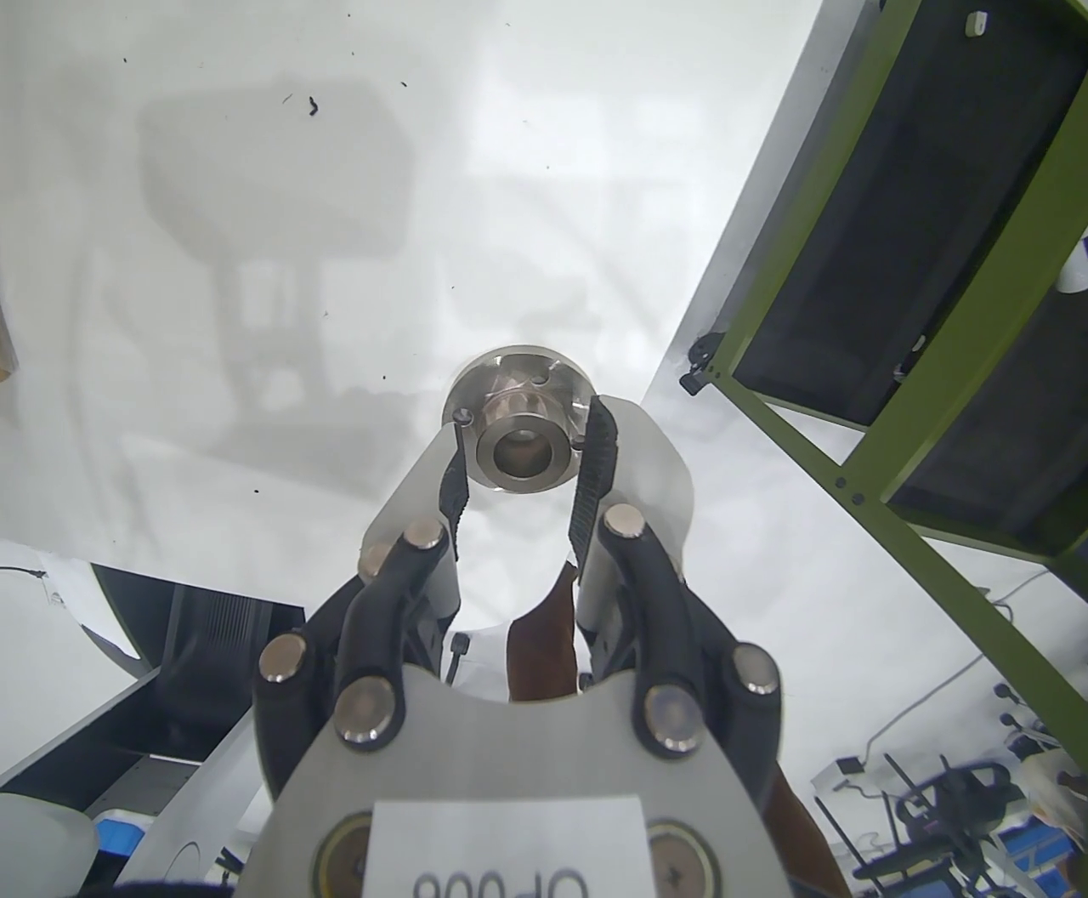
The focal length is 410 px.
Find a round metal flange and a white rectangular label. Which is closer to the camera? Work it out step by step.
Round metal flange: pixel (519, 406), depth ≈ 13.0 cm
White rectangular label: pixel (564, 846), depth ≈ 4.4 cm
Compare the depths: 4.4 < 13.0
Answer: white rectangular label
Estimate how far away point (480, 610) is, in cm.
19.8
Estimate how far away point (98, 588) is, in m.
0.574
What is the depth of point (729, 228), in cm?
67.2
